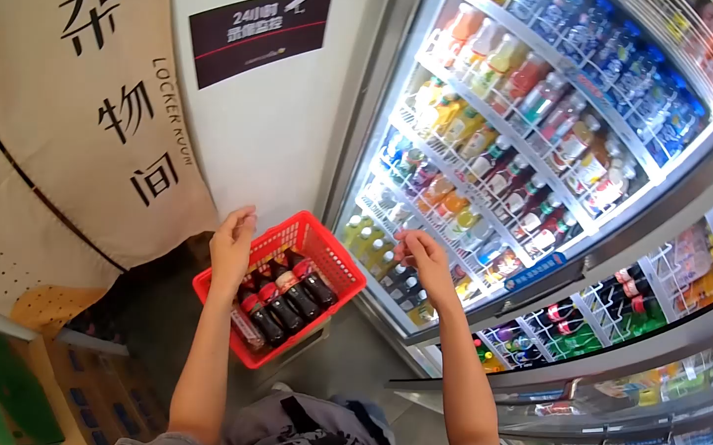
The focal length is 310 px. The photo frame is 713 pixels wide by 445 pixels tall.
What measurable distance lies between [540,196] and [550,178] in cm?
10.5

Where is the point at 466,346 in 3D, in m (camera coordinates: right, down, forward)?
(0.169, 0.189, 0.418)

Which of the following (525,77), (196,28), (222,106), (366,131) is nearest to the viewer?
(196,28)

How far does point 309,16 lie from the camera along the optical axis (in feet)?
1.669

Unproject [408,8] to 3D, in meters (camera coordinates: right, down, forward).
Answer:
(0.113, -0.450, 0.521)

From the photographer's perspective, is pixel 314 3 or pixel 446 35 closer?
pixel 314 3

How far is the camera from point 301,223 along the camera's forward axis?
0.914 metres

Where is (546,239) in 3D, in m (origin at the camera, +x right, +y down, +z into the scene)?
(0.563, 0.049, 0.776)

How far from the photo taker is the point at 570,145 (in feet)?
1.994

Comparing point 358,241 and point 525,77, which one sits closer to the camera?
point 525,77

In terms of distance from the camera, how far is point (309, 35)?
555mm

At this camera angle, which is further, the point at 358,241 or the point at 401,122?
the point at 358,241

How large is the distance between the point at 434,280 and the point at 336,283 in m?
0.553

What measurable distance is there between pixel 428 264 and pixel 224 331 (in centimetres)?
32.1

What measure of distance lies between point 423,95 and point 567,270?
0.679 metres

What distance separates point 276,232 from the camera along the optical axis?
2.774 feet

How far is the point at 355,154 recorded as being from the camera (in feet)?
3.053

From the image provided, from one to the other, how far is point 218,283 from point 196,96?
354 mm

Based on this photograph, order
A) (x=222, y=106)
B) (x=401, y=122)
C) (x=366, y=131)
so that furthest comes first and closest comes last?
(x=401, y=122) → (x=366, y=131) → (x=222, y=106)

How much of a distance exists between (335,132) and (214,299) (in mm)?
676

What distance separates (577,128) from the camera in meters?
0.578

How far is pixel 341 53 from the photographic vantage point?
0.680 m

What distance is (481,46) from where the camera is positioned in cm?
66.3
